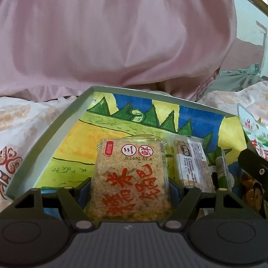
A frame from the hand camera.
Range to the shallow box at column 49, row 142 (inches)? A rough figure will do. Answer in JSON.

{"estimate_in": 7}

please estimate depth for the thin green packet at column 222, row 171
Report lengths in inches. A rough figure will do. Answer in JSON.

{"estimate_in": 7}

Length of the straight line joining the thin green packet at column 222, row 171 and the shallow box at column 49, row 142 (inches)? A rough figure will do. Answer in JSON.

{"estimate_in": 9}

